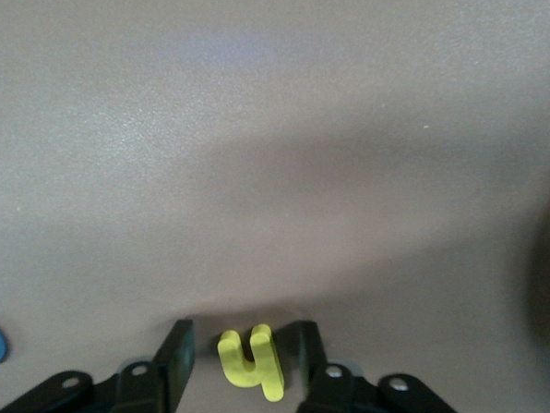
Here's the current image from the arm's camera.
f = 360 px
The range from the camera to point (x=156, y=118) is 0.142 metres.
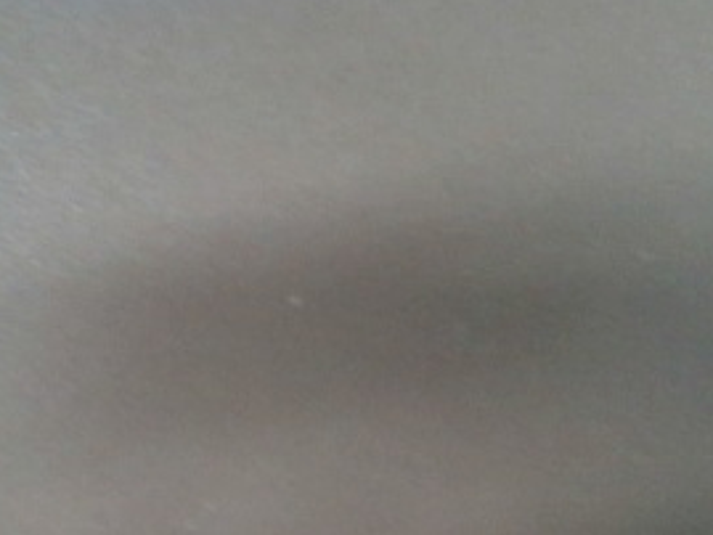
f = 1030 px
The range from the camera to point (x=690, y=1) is 0.160 metres.
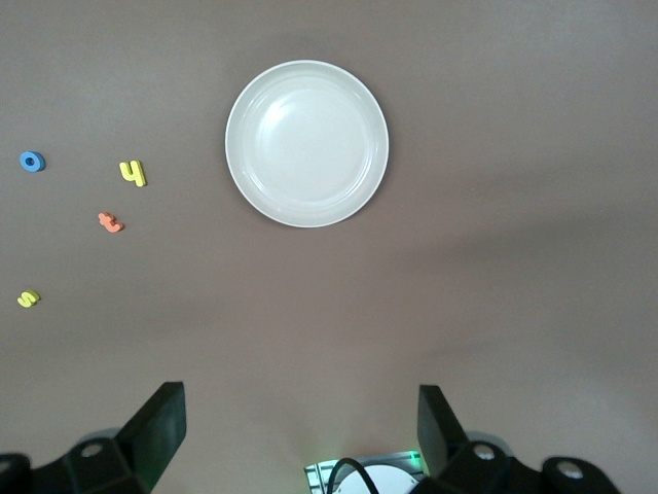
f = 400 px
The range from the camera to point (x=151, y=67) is 0.477 metres.
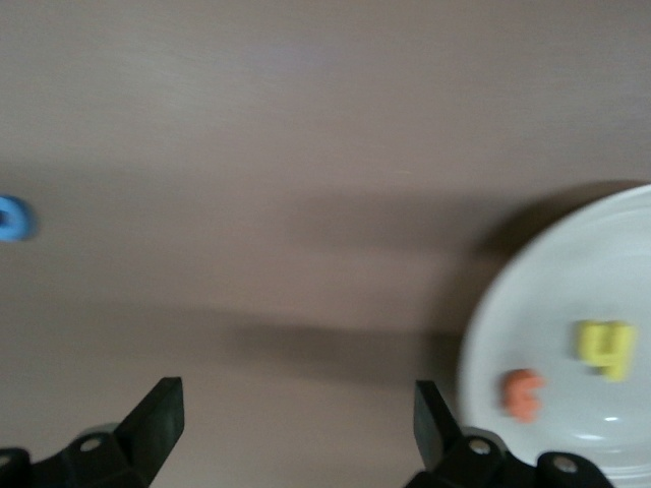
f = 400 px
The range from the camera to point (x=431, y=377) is 0.230 metres.
